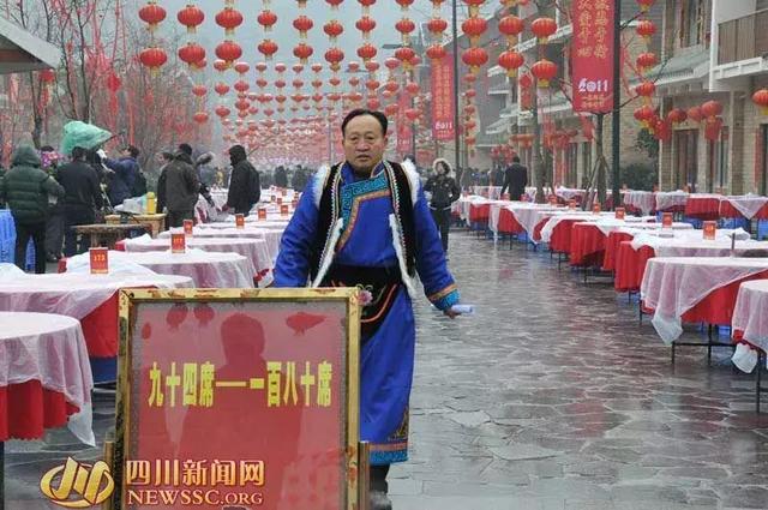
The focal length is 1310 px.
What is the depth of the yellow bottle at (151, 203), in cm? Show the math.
Edges: (151, 191), (151, 214)
Physical span ~ 32.9 cm
Apparent span = 214 - 191 = 23 px
Distance = focal length * physical span / apparent span = 1310 * 32.9 / 23 = 1873.9 cm
